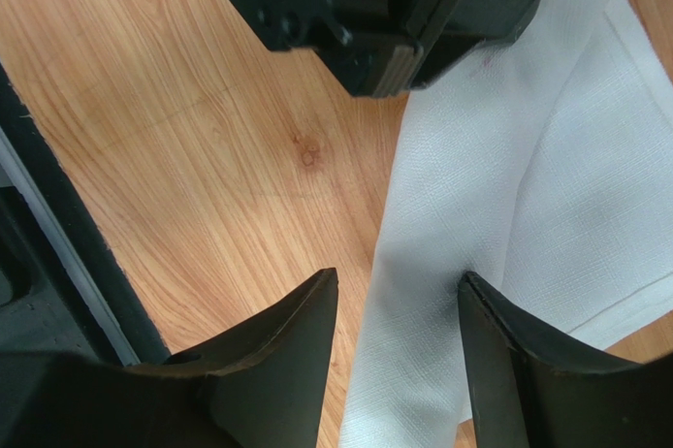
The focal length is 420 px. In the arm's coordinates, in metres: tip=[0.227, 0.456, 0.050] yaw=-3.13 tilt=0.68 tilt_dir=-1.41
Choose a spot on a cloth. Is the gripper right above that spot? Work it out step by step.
Cloth: at (561, 191)
Going straight down, the gripper lands at: (399, 271)
Gap right in the image ≈ 0.063 m
Gap up in the image ≈ 0.028 m
Image right, in the arm's axes = (cos(yaw), sin(yaw)) = (cos(-3.13), sin(-3.13)) = (-1.000, -0.012)
Image up, in the arm's axes = (-sin(yaw), cos(yaw)) = (0.012, -1.000)
Move = gap right × image right + gap up × image up = 0.063 × (-1.000, -0.012) + 0.028 × (0.012, -1.000) = (-0.063, -0.029) m
Target = tip + move = (0.227, 0.456) + (-0.063, -0.029) = (0.164, 0.427) m
Distance to move = √((-0.063)² + (-0.029)²) = 0.069 m
Lined up (within 0.02 m)? 0.069 ≥ 0.02, so no
